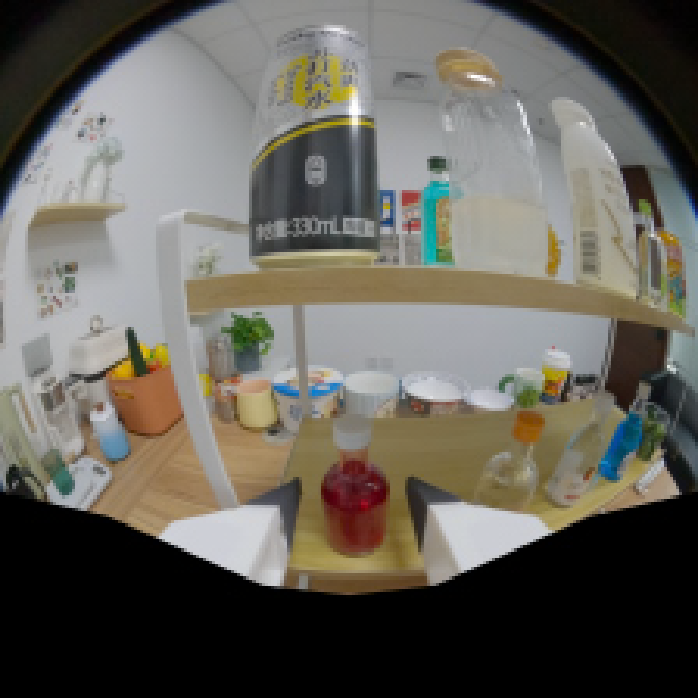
(1) Depth of the bench @ (172, 475) from the viewer? I need it in millimetres. Leave out the unit.
Solution: 383
(2) Depth of the spot at pixel (409, 331) from the viewer? I need it in millimetres. Leave out the unit.
Solution: 1934
(3) Depth of the small red-liquid bottle @ (356, 497) from the viewer? I need it in millimetres. Leave out the unit.
Solution: 117
(4) Depth of the spot at pixel (509, 341) from the viewer? I need it in millimetres. Leave out the unit.
Solution: 1933
(5) Depth of the wooden shelf @ (468, 291) from the viewer? I need it in millimetres. Leave out the unit.
Solution: 76
